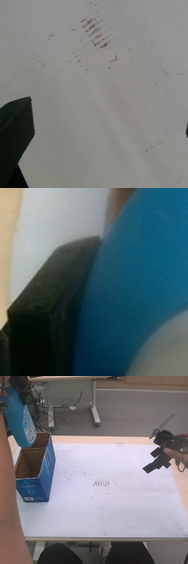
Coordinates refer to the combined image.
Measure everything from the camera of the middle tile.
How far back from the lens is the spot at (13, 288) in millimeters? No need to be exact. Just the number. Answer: 540
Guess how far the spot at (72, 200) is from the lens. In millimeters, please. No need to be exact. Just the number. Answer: 498
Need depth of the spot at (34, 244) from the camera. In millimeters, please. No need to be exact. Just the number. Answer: 521
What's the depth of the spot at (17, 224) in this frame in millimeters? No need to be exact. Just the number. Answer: 521
